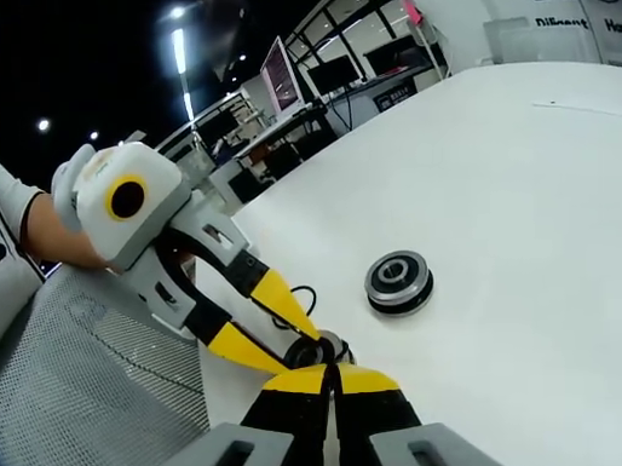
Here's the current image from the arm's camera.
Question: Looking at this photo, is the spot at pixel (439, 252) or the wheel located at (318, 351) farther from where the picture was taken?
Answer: spot at pixel (439, 252)

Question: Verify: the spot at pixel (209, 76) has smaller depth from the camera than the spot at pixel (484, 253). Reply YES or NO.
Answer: NO

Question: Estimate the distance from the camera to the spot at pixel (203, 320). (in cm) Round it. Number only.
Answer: 13

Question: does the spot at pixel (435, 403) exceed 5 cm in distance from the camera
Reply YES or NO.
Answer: YES

